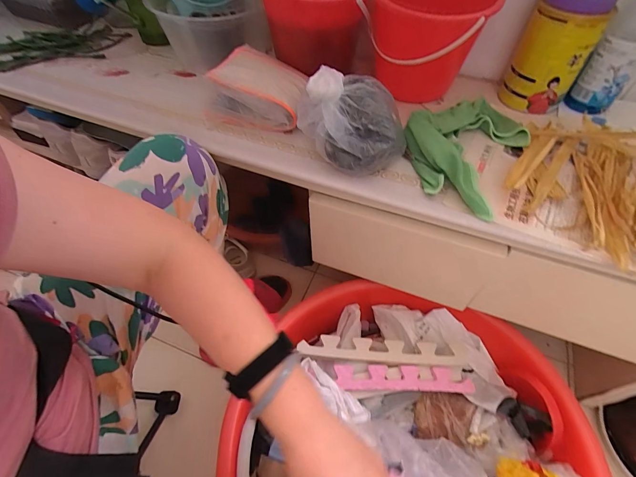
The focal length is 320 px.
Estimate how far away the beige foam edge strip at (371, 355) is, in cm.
55.1
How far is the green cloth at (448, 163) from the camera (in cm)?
45.8
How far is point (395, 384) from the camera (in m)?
0.523
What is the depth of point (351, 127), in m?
0.393
